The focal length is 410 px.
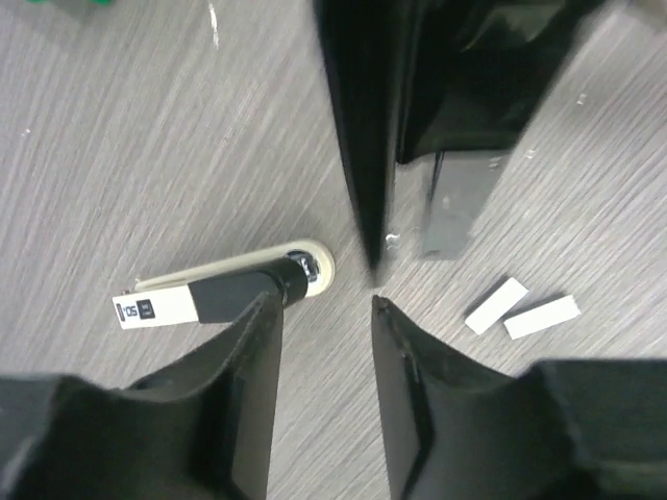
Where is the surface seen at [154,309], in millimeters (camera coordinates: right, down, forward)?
(-112, 36, 255)

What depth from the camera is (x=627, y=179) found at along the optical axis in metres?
0.207

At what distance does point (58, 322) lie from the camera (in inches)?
13.36

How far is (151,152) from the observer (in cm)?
28.2

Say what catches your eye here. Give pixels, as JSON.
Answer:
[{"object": "stapler", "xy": [360, 125]}]

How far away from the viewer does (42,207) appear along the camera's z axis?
12.59 inches

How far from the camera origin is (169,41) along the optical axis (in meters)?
0.262

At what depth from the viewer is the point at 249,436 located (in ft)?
0.278

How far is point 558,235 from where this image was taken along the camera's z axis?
0.724 feet

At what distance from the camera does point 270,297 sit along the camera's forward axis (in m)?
0.140

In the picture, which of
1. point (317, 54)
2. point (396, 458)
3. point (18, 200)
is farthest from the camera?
point (18, 200)

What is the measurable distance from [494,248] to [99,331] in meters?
0.305

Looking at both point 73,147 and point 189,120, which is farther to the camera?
point 73,147

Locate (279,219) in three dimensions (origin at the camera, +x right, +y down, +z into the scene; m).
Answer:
(-0.035, -0.021, 0.265)

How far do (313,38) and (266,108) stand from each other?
0.162ft

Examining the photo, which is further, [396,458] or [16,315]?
[16,315]

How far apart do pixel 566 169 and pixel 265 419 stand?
0.197 metres

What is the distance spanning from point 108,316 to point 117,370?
47 millimetres
